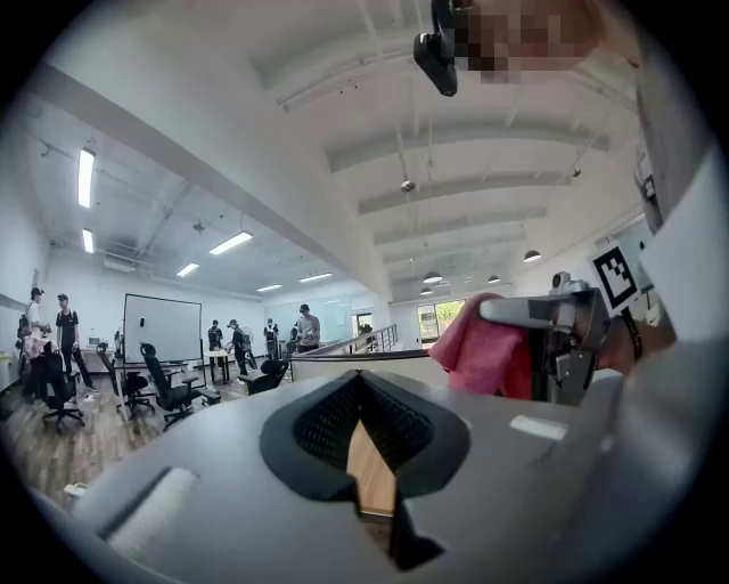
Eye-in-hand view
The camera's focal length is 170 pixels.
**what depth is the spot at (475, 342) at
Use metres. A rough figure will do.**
Around 0.16 m.

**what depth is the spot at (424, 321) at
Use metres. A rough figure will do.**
Around 5.81 m.

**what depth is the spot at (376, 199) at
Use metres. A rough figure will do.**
Around 3.61 m.

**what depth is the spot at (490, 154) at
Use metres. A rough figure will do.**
Around 2.31 m.

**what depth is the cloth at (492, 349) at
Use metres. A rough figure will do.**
Around 0.15 m.

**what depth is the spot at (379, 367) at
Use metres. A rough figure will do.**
Around 1.10 m.

